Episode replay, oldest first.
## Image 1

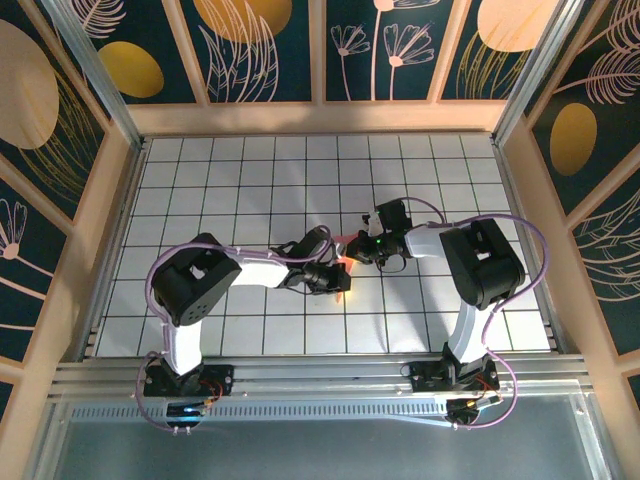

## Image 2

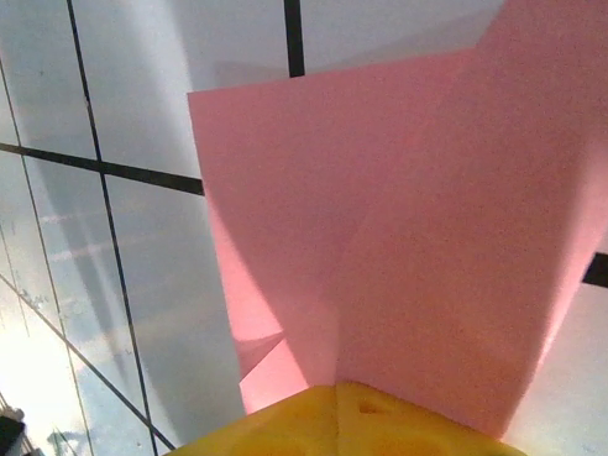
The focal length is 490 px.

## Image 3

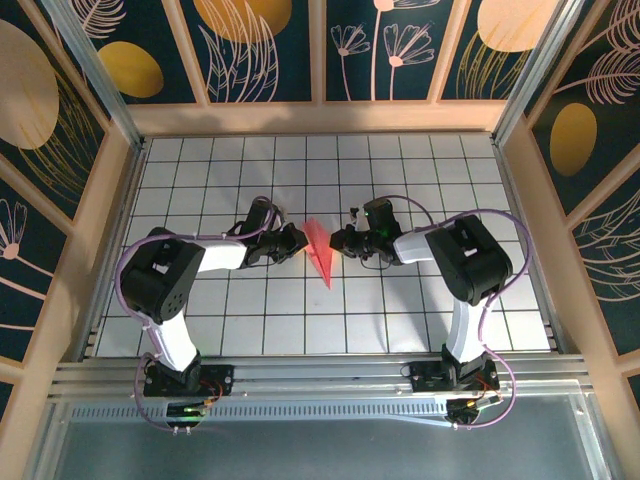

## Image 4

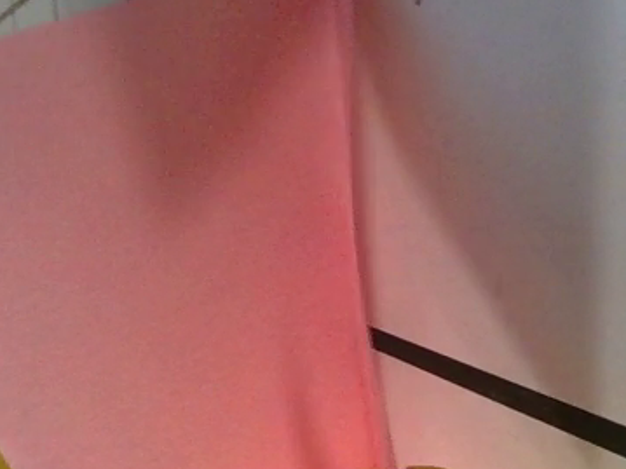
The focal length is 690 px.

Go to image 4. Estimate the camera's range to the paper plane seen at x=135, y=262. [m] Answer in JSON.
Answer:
{"estimate_m": 0.115}
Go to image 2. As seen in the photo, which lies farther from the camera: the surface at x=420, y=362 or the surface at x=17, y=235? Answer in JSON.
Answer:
{"estimate": "surface at x=17, y=235"}
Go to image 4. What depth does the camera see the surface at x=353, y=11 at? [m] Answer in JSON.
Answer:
{"estimate_m": 0.119}
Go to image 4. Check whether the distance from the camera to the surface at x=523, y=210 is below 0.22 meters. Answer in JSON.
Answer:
{"estimate": true}
